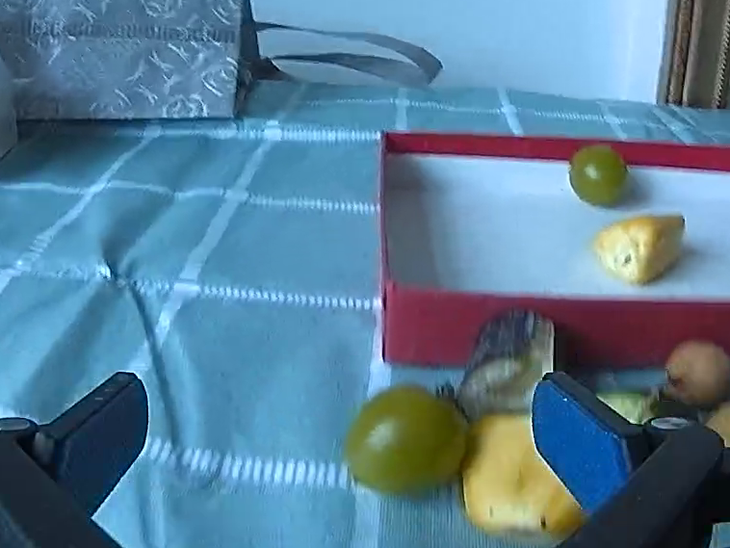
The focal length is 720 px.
how wide would u say the green fruit at 405,445 is 0.034 m
i need the depth for the grey gift bag at 95,37 0.508 m
The green fruit at 405,445 — depth? 0.197 m
